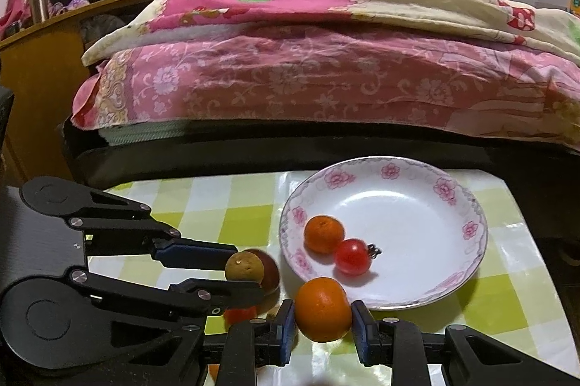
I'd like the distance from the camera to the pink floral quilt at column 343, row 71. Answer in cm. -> Maybe 29.7 cm.
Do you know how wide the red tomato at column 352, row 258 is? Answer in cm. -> The red tomato at column 352, row 258: about 2.9 cm.
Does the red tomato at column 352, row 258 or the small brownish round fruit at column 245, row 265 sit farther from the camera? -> The more distant is the red tomato.
